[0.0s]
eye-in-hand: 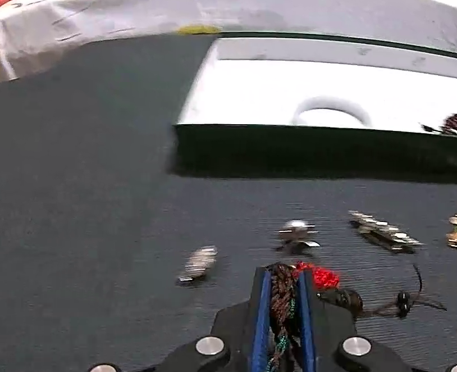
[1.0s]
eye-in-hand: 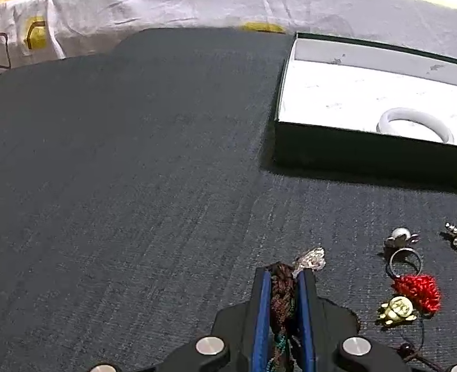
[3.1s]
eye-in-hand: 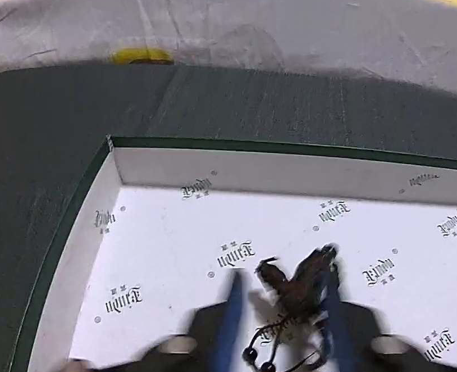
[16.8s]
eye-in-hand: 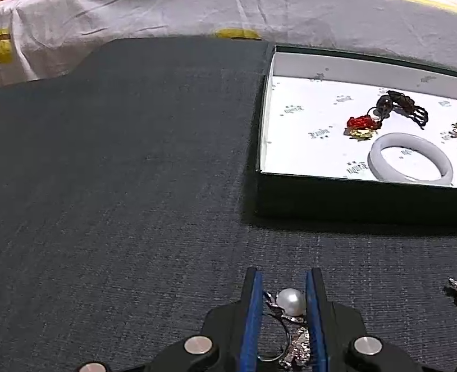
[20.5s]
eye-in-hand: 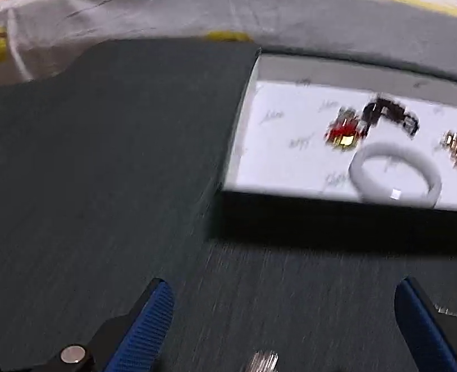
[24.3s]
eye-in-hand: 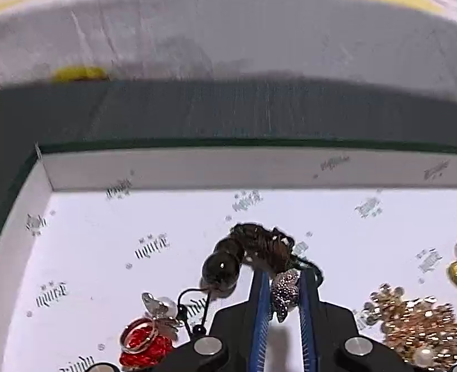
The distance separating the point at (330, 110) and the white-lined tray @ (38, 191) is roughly 24.9 centimetres.
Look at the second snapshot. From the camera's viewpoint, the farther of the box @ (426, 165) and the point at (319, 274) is the box @ (426, 165).
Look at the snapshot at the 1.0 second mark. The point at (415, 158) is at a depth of 20.6 centimetres.
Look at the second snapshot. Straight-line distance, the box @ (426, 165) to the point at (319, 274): 11.2 centimetres.
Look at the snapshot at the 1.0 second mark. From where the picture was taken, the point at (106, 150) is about 26.1 centimetres away.
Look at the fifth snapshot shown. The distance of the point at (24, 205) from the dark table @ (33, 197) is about 0.9 centimetres.
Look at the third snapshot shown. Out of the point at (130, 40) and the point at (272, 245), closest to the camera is the point at (272, 245).
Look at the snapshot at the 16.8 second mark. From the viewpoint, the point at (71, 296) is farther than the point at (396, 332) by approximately 2.5 centimetres.
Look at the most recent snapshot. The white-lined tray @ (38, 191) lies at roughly 18.4 centimetres from the camera.
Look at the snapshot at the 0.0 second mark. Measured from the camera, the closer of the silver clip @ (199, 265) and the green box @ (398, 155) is the silver clip.
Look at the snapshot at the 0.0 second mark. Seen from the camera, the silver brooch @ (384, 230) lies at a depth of 18.1 centimetres.
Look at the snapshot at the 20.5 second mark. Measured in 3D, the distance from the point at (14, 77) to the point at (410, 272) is 81.2 centimetres.
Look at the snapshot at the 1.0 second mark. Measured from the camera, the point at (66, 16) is 65.8 centimetres away.
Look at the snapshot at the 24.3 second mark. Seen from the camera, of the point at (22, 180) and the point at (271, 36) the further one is the point at (271, 36).
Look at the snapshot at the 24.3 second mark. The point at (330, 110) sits 30.4 centimetres from the camera.
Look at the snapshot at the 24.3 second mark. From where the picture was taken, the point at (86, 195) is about 19.8 centimetres away.
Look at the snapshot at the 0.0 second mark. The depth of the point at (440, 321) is 14.2 centimetres.
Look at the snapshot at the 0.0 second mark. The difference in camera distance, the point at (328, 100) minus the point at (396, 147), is 8.6 centimetres.
